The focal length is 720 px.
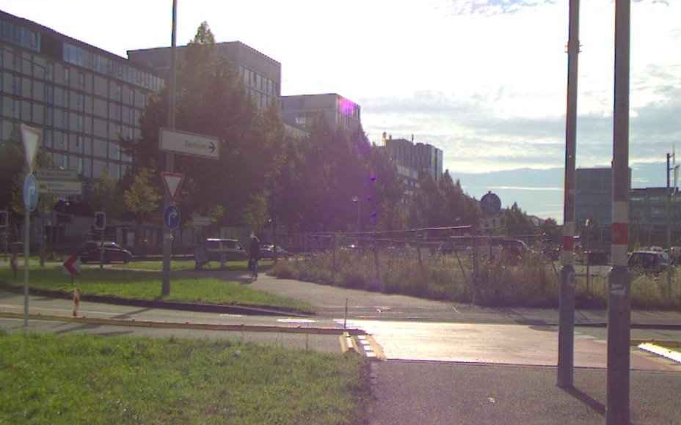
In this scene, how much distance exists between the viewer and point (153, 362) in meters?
7.38

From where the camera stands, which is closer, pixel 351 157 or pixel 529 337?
pixel 529 337

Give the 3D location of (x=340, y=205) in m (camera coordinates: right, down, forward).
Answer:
(0.06, -0.59, 62.67)

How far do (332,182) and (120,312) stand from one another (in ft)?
168

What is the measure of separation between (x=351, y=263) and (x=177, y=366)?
702 inches

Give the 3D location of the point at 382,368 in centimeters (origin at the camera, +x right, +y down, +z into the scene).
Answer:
(48, 167, 796)

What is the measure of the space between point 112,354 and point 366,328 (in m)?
5.27

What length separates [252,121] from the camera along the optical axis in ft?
149

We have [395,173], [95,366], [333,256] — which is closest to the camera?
[95,366]

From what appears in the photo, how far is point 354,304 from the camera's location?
17.2 m

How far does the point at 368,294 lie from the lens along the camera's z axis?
1934cm

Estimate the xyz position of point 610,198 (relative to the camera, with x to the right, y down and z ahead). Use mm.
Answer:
(1912, -99, 5038)

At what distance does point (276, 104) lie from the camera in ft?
189

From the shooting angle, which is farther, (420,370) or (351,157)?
(351,157)

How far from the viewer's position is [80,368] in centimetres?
698

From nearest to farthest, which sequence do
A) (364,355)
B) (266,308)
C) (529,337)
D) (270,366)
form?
(270,366) < (364,355) < (529,337) < (266,308)

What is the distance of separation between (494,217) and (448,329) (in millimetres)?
7800

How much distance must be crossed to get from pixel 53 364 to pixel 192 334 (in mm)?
3098

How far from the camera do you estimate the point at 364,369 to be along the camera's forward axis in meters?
7.79

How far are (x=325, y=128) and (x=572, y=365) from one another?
188ft

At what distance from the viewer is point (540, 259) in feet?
59.6

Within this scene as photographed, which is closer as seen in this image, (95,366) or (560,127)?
(95,366)

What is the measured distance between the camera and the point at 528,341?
418 inches
